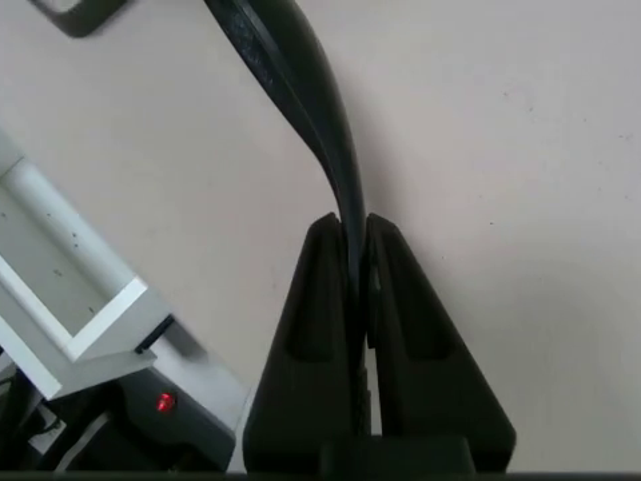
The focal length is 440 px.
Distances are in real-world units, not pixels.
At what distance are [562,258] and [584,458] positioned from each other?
63mm

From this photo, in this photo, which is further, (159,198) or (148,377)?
(148,377)

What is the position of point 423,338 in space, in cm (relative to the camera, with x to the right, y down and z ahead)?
(2.1, 2.0, 8.7)

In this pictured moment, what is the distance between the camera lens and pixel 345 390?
7.5cm

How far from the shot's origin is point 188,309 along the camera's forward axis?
0.471 ft

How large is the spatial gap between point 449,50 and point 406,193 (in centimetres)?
5.6

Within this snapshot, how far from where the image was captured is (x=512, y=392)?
13.8 cm

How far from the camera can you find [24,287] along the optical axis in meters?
0.433

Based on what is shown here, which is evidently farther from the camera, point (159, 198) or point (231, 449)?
point (231, 449)

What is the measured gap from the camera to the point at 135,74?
15.7cm

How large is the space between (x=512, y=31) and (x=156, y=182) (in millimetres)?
138

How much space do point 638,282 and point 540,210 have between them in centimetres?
3.9

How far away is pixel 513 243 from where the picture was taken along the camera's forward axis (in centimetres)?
14.5

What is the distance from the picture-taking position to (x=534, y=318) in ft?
0.463

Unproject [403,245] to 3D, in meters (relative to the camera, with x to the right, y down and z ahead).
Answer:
(0.021, 0.001, 0.110)

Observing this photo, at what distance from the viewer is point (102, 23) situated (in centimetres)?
15.9
